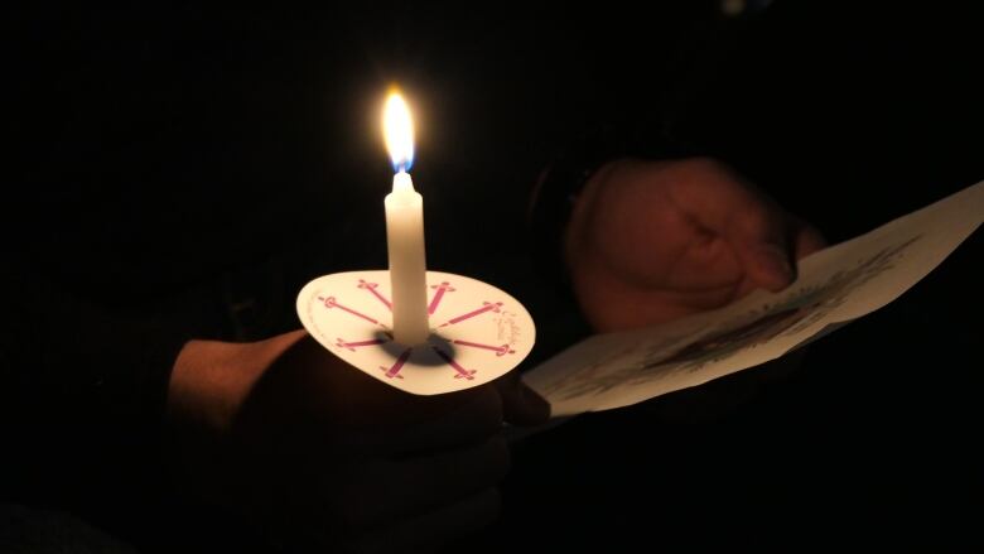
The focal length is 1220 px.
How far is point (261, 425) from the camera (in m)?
0.48
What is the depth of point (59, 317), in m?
0.55
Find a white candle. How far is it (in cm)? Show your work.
Pixel: (404, 229)
Endpoints: (396, 92), (411, 345)
Apparent span = sqrt((411 - 396)^2 + (345 - 92)^2) = 253 px
Physical span: about 8.6 cm
Distance = focal length * physical span / apparent span = 1220 * 8.6 / 253 = 41.5 cm
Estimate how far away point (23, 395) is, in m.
0.53
